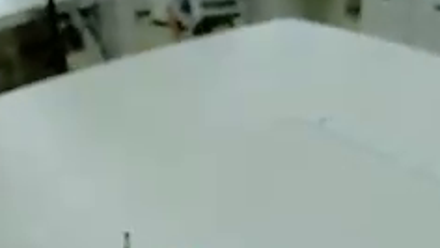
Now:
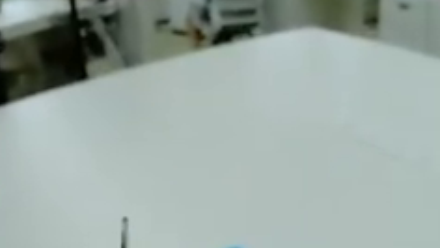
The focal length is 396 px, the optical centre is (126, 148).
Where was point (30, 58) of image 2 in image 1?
[8, 53]
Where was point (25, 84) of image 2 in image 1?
[2, 79]
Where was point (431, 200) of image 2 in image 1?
[409, 199]
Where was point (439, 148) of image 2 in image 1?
[418, 143]
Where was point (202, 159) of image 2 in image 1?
[171, 158]
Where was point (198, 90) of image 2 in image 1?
[171, 85]
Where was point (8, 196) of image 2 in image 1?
out of view
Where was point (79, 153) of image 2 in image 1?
[47, 153]
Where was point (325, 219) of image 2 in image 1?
[295, 220]
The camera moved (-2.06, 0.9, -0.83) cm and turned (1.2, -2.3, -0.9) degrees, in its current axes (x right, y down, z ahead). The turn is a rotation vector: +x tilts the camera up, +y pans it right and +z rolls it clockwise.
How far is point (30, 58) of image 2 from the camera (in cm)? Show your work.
Match in image 1: (8, 53)
Lens distortion: too large to triangulate
Estimated depth ≈ 267.4 cm
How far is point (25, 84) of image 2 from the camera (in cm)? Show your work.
Match in image 1: (2, 79)
Lens distortion: too large to triangulate
Estimated depth ≈ 261.0 cm
